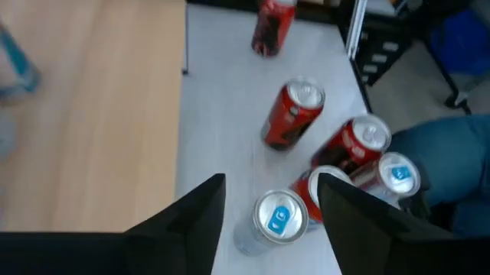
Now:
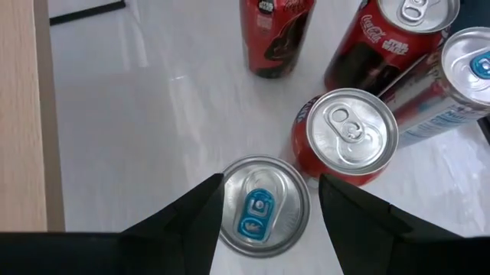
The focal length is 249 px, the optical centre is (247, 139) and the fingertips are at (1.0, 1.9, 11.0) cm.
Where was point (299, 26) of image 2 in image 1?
[307, 126]
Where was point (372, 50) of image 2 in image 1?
[345, 150]
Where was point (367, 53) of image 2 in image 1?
[341, 151]
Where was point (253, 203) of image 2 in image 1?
[278, 213]
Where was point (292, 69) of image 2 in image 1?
[291, 148]
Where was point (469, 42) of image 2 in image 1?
[392, 159]
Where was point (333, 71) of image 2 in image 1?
[318, 156]
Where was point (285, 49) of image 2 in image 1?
[293, 136]
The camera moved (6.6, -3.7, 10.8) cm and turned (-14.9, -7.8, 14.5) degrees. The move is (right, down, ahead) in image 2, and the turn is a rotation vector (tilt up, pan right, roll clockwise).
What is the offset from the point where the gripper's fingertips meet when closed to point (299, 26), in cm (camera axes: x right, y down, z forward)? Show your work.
In image 1: (307, 126)
Lens distortion: small
Corrected for the turn = (307, 126) rotated by (14.9, 7.8, -14.5) degrees = (334, 36)
Parallax in x = 334 - 299 = 35 px
Pixels from centre = 334 - 247 = 87 px
Depth = (focal length * move right - pixels from centre * move ahead) / parallax = (249 * 6.6 - 87 * 10.8) / 35 = (1643.4 - 939.6) / 35 = 703.8 / 35 = 20.1 cm
Right of the camera: about 4.3 cm
Down from the camera: about -9.2 cm
Offset = (right, down, depth) - fingertips = (4.3, -9.2, 20.1) - (1.0, 1.9, 11.0) = (3.3, -11.1, 9.1) cm
Is that point where the fingertips would close? no
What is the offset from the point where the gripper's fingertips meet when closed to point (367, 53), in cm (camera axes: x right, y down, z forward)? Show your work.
In image 1: (341, 151)
Lens distortion: small, but there's too little parallax to triangulate reliably
Estimated depth: about 19.7 cm
Right of the camera: about 9.6 cm
Down from the camera: about -7.0 cm
Offset = (right, down, depth) - fingertips = (9.6, -7.0, 19.7) - (1.0, 1.9, 11.0) = (8.6, -8.9, 8.7) cm
Is that point where the fingertips would close? no
